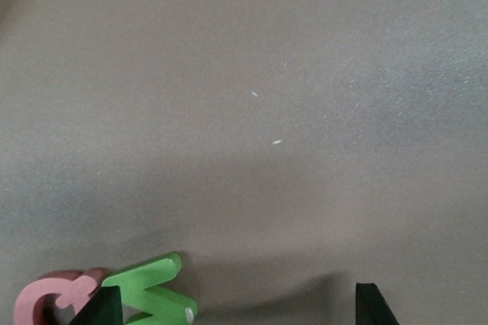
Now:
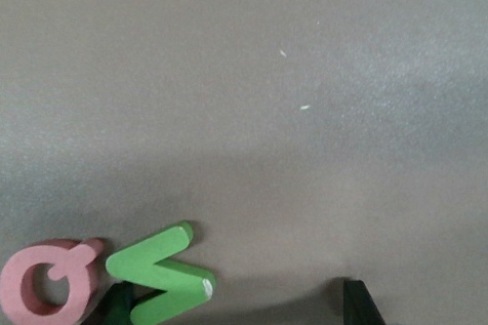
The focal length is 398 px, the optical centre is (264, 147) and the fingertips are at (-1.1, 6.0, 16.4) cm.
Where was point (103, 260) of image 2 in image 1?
[100, 283]
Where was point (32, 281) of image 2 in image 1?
[42, 309]
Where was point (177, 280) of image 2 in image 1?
[163, 306]
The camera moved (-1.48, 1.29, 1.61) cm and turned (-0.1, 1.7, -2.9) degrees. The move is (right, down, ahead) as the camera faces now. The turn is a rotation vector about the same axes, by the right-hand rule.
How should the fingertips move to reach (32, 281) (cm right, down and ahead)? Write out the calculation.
In image 1: (42, 309)
Lens distortion: small
Corrected for the turn = (42, 309) rotated by (0.1, -1.7, 2.9) degrees = (18, 299)
Shift in y = 299 - 281 = 18 px
Pixels from centre = 299 - 147 = 152 px
Depth = (focal length · move down - pixels from centre · move ahead) / shift = (398 · 1.29 - 152 · 1.61) / 18 = (513.42 - 244.72) / 18 = 268.7 / 18 = 14.9 cm
Right of the camera = (x - centre x) · depth / focal length = (32 - 264) · 14.9 / 398 = -8.7 cm
Down from the camera = (y - centre y) · depth / focal length = (281 - 147) · 14.9 / 398 = 5.0 cm
Offset = (right, down, depth) - fingertips = (-8.7, 5.0, 14.9) - (-1.1, 6.0, 16.4) = (-7.6, -1.0, -1.5) cm
Would closing now pinch that exact spot? no
